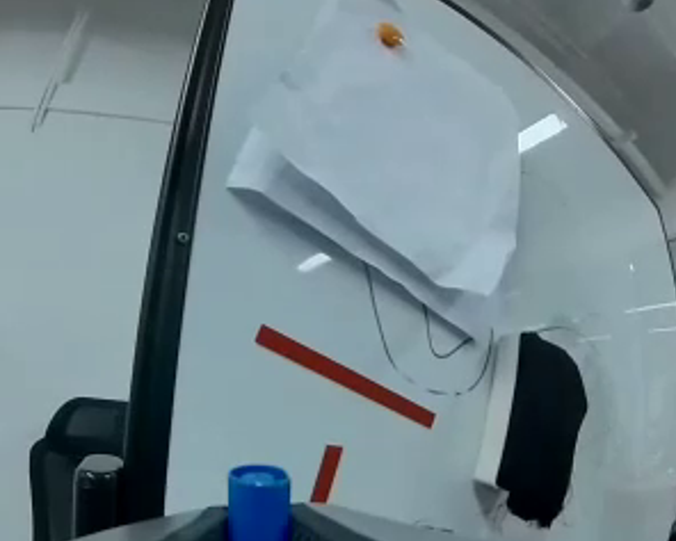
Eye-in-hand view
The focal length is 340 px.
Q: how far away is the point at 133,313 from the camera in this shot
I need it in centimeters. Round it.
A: 95 centimeters
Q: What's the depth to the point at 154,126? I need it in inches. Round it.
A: 48 inches
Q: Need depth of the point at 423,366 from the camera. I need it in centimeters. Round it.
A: 22 centimeters
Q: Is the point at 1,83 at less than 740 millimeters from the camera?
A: no
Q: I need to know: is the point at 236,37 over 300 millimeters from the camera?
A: no
